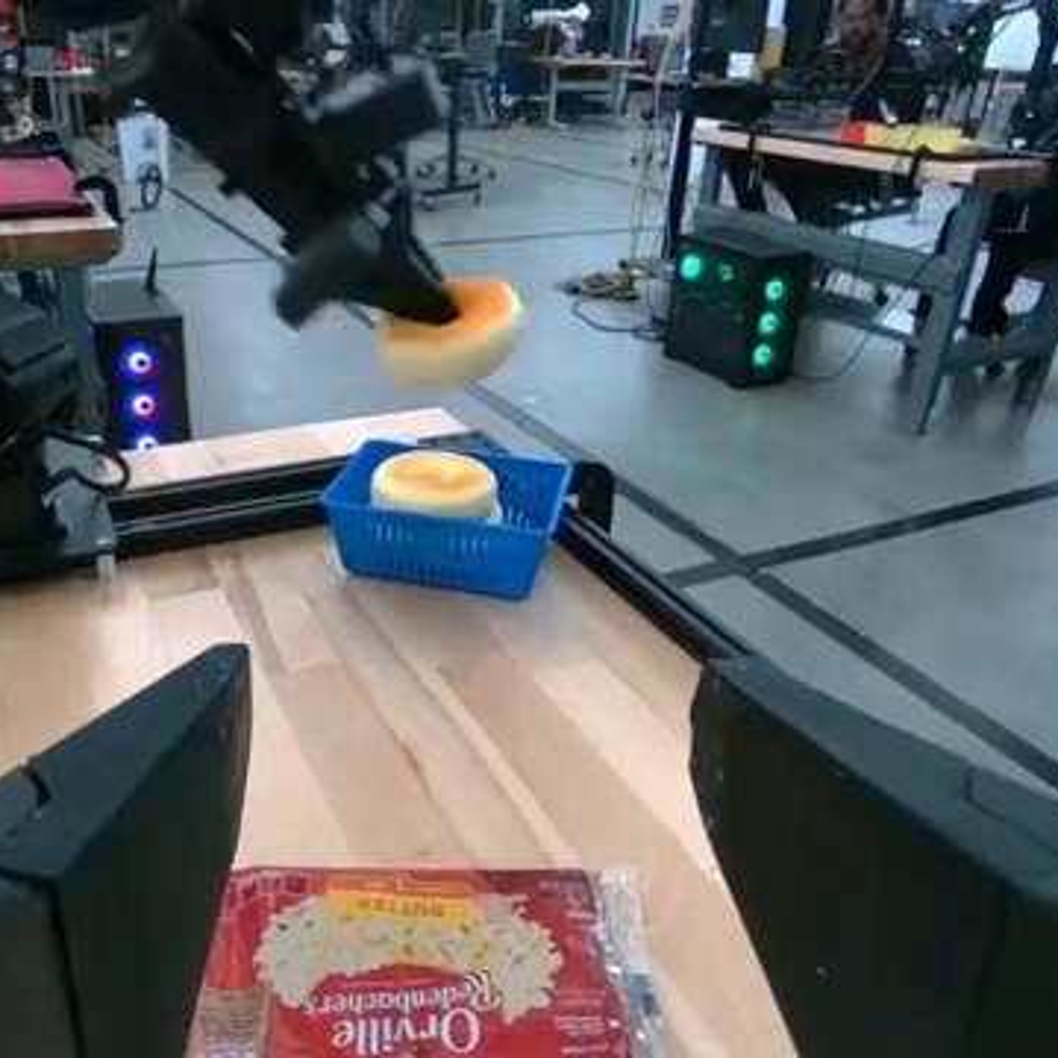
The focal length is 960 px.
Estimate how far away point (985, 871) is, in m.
0.06
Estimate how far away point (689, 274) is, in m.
3.56
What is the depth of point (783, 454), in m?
2.95
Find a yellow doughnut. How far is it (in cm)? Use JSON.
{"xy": [451, 336], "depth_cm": 50.6}
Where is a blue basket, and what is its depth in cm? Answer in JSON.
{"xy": [454, 533], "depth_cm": 61.1}
